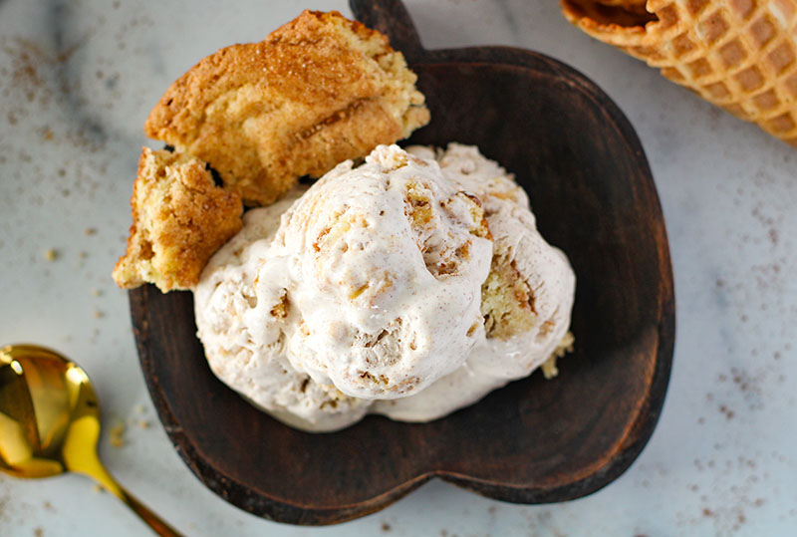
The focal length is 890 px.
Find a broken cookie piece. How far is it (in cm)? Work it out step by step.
Position in the image: (290, 105)
Edge pixels: (150, 136), (415, 77)
Apparent size = √((415 − 150)² + (136 − 77)²) = 271 px
True size ≈ 7.3 cm
Distance from the camera = focal length × true size ÷ apparent size = 890 × 7.3 ÷ 271 = 24.0 cm
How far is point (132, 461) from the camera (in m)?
0.309
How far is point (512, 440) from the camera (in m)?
0.274
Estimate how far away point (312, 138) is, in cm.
24.4
